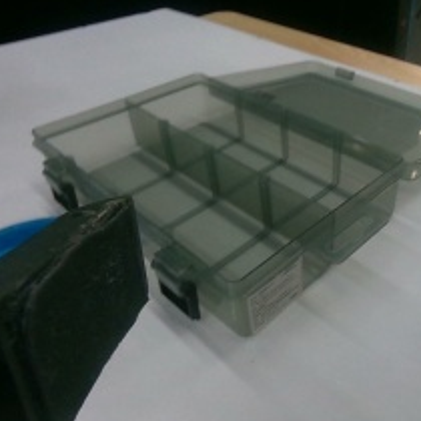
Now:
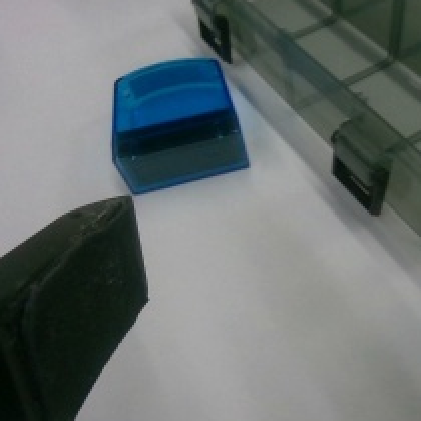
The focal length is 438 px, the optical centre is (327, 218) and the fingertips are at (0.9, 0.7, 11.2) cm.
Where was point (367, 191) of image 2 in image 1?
[181, 301]
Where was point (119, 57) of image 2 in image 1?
out of view
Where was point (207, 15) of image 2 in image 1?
[55, 183]
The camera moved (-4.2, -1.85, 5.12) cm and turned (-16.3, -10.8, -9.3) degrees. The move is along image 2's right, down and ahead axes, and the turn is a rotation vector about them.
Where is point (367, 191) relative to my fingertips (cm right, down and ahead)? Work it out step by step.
In image 1: (181, 301)
Lens distortion: small
Corrected for the turn = (181, 301) rotated by (16.3, 10.8, 9.3) degrees = (268, 158)
Parallax in x = 268 - 367 = -99 px
Pixels from centre = 268 - 327 = -59 px
Depth = (focal length * move right - pixels from centre * move ahead) / parallax = (438 * (-4.2) - (-59) * 5.12) / (-99) = (-1839.6 - (-302.08)) / (-99) = -1537.52 / (-99) = 15.5 cm
Right of the camera = (x - centre x) * depth / focal length = (367 - 327) * 15.5 / 438 = 1.4 cm
Down from the camera = (y - centre y) * depth / focal length = (191 - 218) * 15.5 / 438 = -1.0 cm
From the fingertips = (right, down, depth) - fingertips = (1.4, -1.0, 15.5) - (0.9, 0.7, 11.2) = (0.5, -1.7, 4.3) cm
Would closing now pinch that exact spot? no
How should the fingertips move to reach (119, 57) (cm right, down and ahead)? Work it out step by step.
In image 1: out of view, so can't triangulate
Depth ~ 23.3 cm
Right of the camera ~ -11.2 cm
Down from the camera ~ -8.7 cm
From the fingertips = (right, down, depth) - fingertips = (-11.2, -8.7, 23.3) - (0.9, 0.7, 11.2) = (-12.1, -9.4, 12.1) cm
Would closing now pinch that exact spot? no
